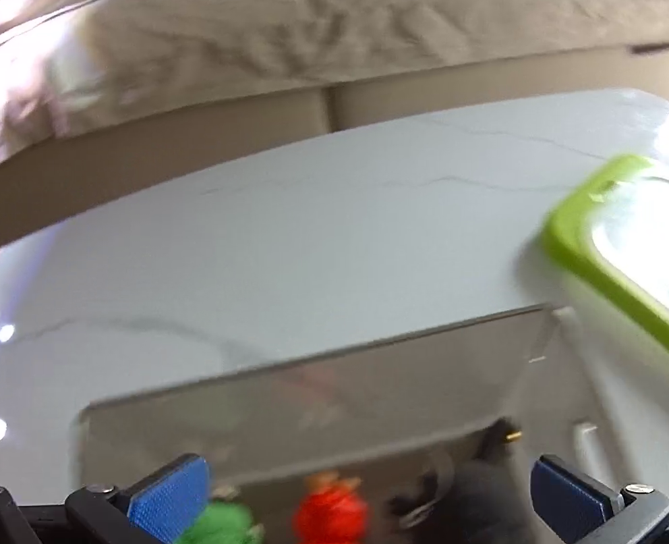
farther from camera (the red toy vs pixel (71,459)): pixel (71,459)
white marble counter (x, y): (300,268)
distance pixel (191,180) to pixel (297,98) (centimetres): 46
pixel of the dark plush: (475,511)
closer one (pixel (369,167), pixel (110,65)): pixel (369,167)
